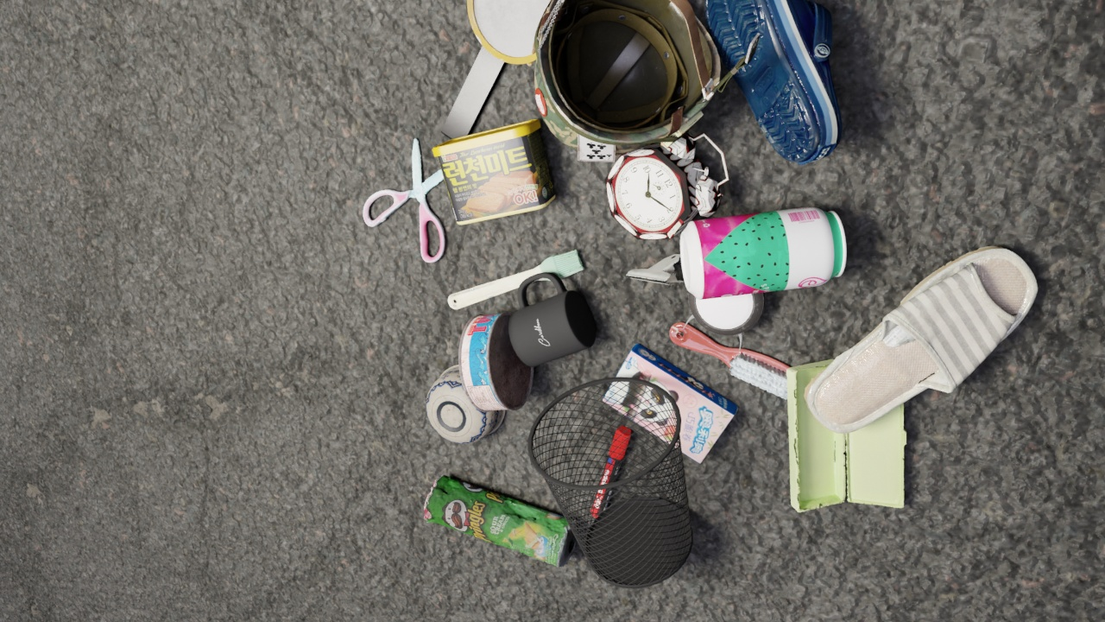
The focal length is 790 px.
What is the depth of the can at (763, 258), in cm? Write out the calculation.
Edges: (681, 262), (845, 243)
True size across the line of sight ≈ 18.4 cm
Size in pixels = √((845 - 681)² + (262 - 243)²) = 165 px
Depth = focal length × true size / size in pixels = 790 × 18.4 / 165 = 88.1 cm
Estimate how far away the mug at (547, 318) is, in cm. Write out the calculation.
Edges: (545, 273), (545, 363)
True size across the line of sight ≈ 11.7 cm
Size in pixels = 363 - 273 = 90 px
Depth = focal length × true size / size in pixels = 790 × 11.7 / 90 = 102.7 cm
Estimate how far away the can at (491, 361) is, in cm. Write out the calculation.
Edges: (496, 314), (496, 411)
True size across the line of sight ≈ 12.8 cm
Size in pixels = 411 - 314 = 97 px
Depth = focal length × true size / size in pixels = 790 × 12.8 / 97 = 104.2 cm
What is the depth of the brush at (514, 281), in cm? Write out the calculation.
Edges: (447, 299), (581, 260)
True size across the line of sight ≈ 19.0 cm
Size in pixels = √((581 - 447)² + (299 - 260)²) = 140 px
Depth = focal length × true size / size in pixels = 790 × 19.0 / 140 = 107.2 cm
